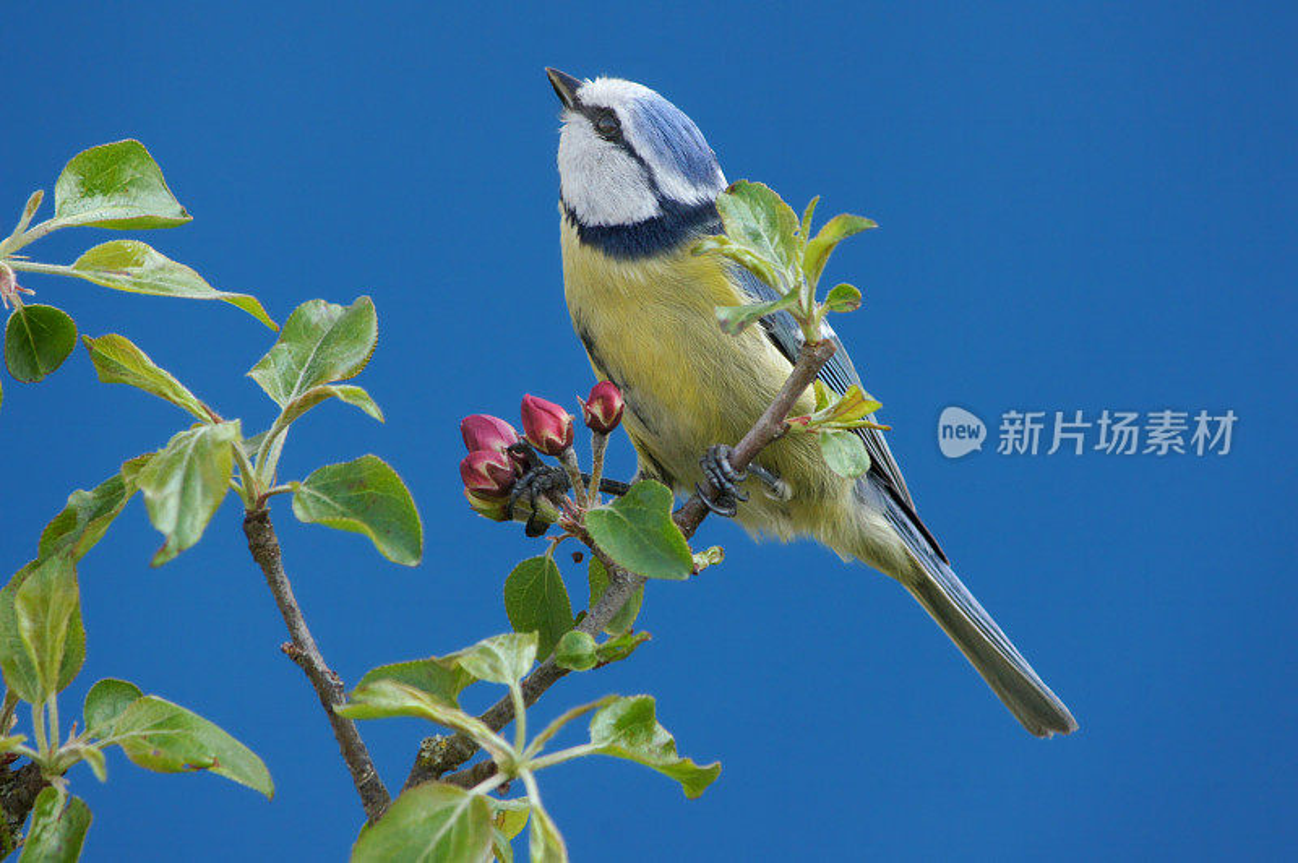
> What is the maximum extent of the bird?
About 11.5 centimeters
